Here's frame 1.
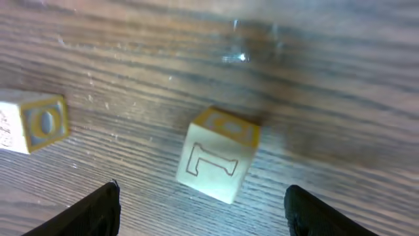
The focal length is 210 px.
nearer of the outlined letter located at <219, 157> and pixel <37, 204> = The outlined letter located at <219, 157>.
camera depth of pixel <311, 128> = 0.106 m.
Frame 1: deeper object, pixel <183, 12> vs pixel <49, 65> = Pixel <49, 65>.
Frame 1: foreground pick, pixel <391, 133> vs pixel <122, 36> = Pixel <391, 133>.
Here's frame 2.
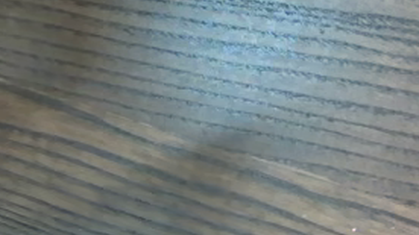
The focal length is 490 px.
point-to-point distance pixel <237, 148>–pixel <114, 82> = 0.049 m.
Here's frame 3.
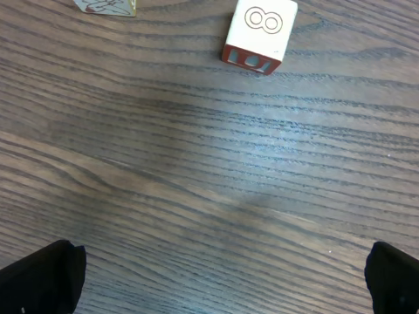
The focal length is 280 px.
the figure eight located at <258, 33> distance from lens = 0.142 m.
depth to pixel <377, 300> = 0.086 m.
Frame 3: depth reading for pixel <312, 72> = 0.173 m.
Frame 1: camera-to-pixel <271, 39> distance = 0.100 m.
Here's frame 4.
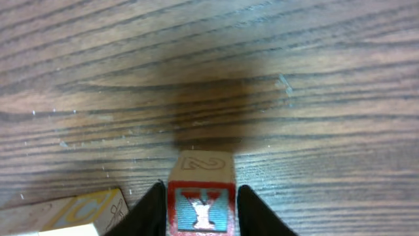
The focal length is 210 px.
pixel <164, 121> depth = 0.115 m.
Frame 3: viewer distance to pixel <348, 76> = 0.174 m.
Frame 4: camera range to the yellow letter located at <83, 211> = 0.113 m.
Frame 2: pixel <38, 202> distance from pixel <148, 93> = 0.054 m.
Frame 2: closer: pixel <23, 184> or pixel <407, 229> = Pixel <23, 184>.
